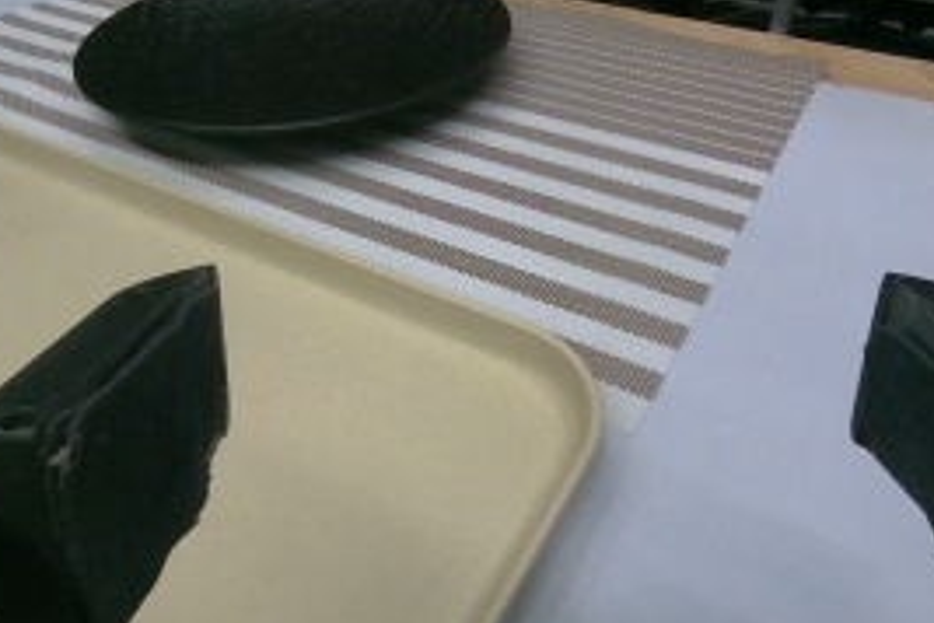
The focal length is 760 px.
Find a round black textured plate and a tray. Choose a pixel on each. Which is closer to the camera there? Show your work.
Round black textured plate: at (292, 47), depth: about 39.1 cm
Tray: at (407, 453), depth: about 20.0 cm
Depths: 20.0 < 39.1
Closer to the camera: tray
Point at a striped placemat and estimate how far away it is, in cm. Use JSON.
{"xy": [561, 194], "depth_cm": 29.5}
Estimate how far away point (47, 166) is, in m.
0.308
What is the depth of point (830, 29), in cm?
185.4
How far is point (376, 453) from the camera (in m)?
0.200
